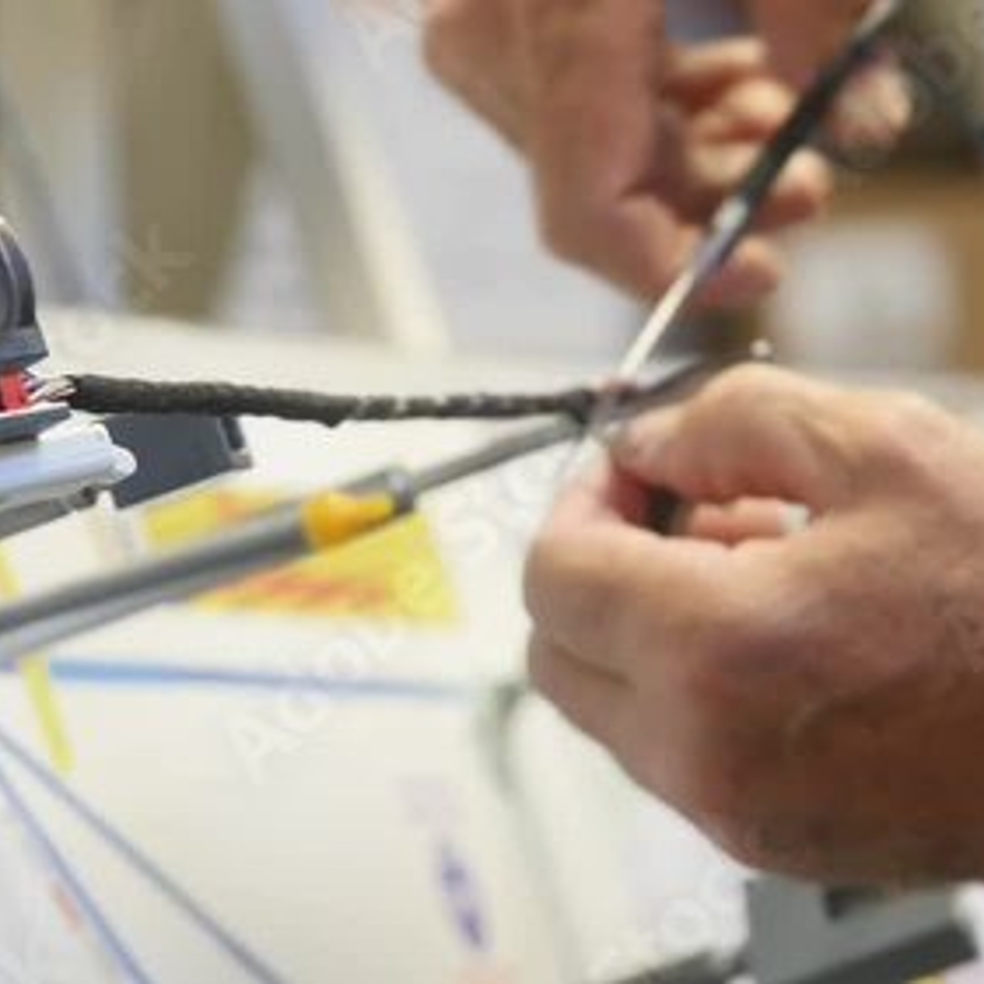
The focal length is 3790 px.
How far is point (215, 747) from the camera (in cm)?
119.7
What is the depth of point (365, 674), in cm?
127.0
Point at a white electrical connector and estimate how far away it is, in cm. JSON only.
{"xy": [5, 474], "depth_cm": 88.3}
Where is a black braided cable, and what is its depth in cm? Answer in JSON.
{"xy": [316, 404], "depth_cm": 98.3}
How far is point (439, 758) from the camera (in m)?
1.279
